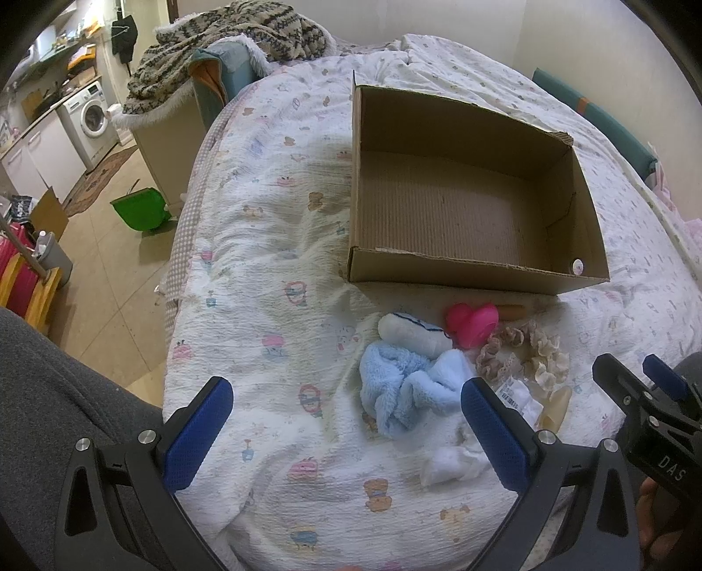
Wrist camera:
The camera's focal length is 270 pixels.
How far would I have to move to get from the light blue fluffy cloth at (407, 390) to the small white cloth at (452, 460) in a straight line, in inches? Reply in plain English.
The direct distance between the light blue fluffy cloth at (407, 390) and the small white cloth at (452, 460) works out to 3.2 in.

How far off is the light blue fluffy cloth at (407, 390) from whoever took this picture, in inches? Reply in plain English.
From where the picture was taken, the light blue fluffy cloth at (407, 390) is about 6.6 in away.

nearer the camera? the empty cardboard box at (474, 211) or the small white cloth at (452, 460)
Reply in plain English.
Of the empty cardboard box at (474, 211) and the small white cloth at (452, 460), the lower depth value goes to the small white cloth.

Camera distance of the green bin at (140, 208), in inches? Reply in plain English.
The distance between the lens and the green bin at (140, 208) is 31.5 in.

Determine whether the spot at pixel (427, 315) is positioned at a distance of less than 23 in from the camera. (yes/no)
Yes

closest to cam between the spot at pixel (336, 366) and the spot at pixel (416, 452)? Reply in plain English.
From the camera's viewpoint, the closer of the spot at pixel (336, 366) and the spot at pixel (416, 452) is the spot at pixel (416, 452).

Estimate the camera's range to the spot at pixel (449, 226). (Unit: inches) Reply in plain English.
The range from the camera to the spot at pixel (449, 226) is 11.4 in.

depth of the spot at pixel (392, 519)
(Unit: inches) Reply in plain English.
The z-distance from the camera to the spot at pixel (392, 519) is 5.8 in.

